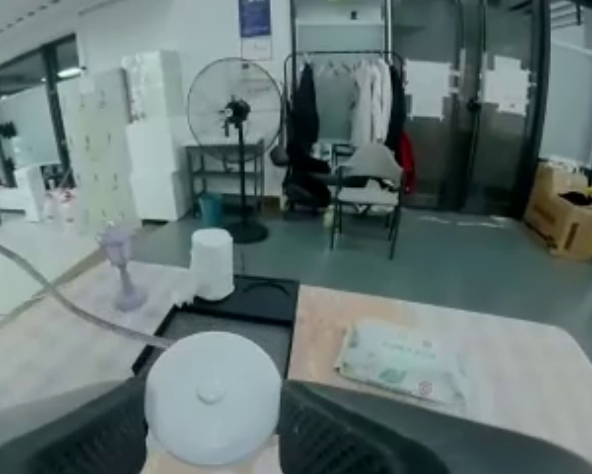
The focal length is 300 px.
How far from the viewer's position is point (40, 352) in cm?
39.7

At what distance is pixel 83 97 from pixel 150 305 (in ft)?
10.091

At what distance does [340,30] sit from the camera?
2734 millimetres

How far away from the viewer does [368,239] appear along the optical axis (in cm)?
268.3

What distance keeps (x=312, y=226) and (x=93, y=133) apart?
250.4 cm

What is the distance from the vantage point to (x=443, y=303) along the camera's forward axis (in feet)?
6.453

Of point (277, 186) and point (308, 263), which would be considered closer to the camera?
point (308, 263)

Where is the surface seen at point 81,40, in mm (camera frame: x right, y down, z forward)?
(-2353, -2374, 2520)

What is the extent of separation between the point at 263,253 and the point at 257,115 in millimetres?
1419

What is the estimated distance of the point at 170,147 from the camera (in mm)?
2563

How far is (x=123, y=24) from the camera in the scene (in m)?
2.453

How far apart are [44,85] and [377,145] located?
4432 millimetres

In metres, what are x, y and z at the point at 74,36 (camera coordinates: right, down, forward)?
(-2.707, -2.691, 2.733)

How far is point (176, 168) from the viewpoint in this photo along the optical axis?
272.3 cm

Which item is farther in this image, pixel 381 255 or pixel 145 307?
pixel 381 255

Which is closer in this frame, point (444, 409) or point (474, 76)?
point (444, 409)

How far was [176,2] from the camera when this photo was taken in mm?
2369

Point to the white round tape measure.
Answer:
(214, 397)
